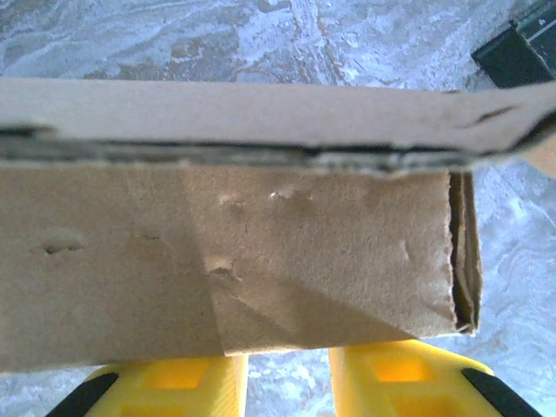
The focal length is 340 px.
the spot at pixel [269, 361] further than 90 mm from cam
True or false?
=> True.
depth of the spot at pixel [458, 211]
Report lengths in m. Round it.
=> 0.07 m or so.
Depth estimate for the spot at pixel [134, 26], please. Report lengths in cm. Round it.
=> 24 cm from the camera.
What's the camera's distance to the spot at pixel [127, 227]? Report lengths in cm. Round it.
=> Approximately 6 cm.
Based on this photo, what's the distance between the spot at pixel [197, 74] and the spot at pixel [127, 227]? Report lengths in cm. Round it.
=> Approximately 21 cm.
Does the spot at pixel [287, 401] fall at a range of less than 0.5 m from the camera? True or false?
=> True.
